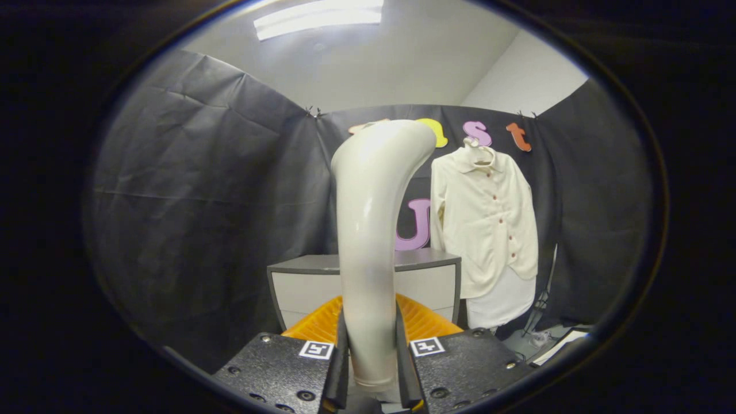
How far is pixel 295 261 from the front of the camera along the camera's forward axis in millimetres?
569

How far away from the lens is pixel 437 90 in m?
1.80

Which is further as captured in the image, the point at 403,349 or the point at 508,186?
the point at 508,186

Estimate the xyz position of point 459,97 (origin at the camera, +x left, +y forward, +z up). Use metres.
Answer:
(-1.182, 1.863, 1.817)

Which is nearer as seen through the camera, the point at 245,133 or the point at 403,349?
the point at 403,349

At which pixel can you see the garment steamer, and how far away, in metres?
(371, 230), 0.102 metres

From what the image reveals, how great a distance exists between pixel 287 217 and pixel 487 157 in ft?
2.87

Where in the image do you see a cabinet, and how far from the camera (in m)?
[428, 282], 0.431 m

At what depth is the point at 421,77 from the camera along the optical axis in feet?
5.54

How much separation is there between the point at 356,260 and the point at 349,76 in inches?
93.25

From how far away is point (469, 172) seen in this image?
61.5 cm

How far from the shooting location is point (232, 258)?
459 mm

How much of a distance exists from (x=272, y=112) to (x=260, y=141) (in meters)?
0.21

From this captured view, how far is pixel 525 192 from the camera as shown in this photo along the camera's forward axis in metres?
0.58

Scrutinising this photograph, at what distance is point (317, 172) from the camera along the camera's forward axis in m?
0.93

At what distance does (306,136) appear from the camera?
936 mm

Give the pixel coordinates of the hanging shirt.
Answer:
[485, 219]

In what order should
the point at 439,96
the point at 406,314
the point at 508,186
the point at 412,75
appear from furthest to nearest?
the point at 439,96
the point at 412,75
the point at 508,186
the point at 406,314

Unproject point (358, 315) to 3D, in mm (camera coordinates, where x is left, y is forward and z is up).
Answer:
(8, 95, -67)

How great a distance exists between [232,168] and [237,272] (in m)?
0.39
